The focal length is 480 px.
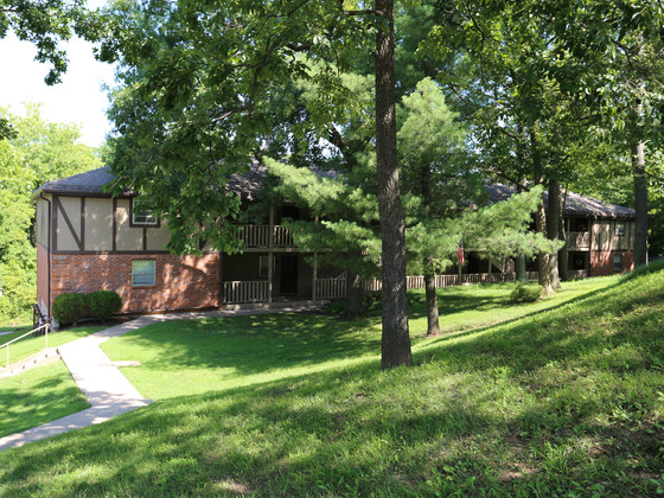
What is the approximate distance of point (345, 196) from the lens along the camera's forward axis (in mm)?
14245

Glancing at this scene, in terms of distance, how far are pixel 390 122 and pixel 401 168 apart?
641cm

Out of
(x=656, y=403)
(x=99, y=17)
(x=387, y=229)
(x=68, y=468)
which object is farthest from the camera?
(x=99, y=17)

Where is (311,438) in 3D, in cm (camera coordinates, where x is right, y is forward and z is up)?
(-21, 487, -191)

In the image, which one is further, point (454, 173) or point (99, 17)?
point (454, 173)

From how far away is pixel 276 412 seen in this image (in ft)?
19.7

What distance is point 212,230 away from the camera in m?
6.78

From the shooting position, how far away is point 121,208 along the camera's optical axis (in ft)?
65.0

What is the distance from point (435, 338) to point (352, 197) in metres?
4.55

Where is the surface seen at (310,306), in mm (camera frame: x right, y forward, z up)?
(-1027, 23018, -2745)

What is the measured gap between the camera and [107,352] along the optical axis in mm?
14116

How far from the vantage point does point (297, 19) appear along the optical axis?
19.5ft

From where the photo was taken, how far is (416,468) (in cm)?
386

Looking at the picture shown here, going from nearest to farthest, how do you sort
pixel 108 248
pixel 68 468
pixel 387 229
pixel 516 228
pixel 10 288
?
pixel 68 468 < pixel 387 229 < pixel 516 228 < pixel 108 248 < pixel 10 288

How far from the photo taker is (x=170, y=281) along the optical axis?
20749mm

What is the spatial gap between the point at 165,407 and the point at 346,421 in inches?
159

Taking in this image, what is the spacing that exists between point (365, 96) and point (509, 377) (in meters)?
9.31

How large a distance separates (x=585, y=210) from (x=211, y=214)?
29688mm

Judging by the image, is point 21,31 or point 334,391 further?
point 21,31

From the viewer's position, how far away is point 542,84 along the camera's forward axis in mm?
8479

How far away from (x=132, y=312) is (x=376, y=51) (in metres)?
16.5

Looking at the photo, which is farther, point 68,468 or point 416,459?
point 68,468

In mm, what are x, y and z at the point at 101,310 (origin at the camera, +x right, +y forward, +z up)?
(-8652, 18480, -2297)
